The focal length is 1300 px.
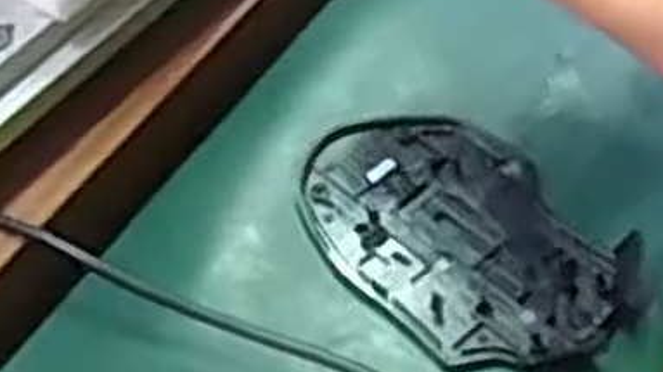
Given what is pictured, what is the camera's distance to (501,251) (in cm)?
41.8

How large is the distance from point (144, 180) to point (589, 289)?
0.150m

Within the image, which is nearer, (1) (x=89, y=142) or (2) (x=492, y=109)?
(1) (x=89, y=142)

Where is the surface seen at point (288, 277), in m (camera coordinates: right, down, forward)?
(-0.014, 0.030, 0.418)

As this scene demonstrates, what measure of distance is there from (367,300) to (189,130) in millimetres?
94

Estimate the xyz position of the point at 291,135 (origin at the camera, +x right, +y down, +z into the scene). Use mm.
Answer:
(-14, -18, 462)

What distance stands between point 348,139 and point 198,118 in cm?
5.4

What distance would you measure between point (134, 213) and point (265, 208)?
0.044 meters

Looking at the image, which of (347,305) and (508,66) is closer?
(347,305)

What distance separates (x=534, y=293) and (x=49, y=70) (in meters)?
0.170

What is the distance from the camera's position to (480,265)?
1.362 ft

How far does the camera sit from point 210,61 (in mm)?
463

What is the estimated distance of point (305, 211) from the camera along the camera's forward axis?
0.435 meters

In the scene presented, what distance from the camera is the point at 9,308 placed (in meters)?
0.407

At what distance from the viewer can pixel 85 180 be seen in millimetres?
419

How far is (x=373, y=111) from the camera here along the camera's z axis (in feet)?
1.536

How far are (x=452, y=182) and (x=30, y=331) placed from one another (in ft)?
0.484

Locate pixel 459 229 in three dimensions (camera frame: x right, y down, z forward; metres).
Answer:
(0.041, 0.014, 0.425)

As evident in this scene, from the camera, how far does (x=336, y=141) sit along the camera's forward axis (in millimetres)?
452

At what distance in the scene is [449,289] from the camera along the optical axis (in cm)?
41.0

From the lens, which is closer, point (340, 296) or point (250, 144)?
point (340, 296)
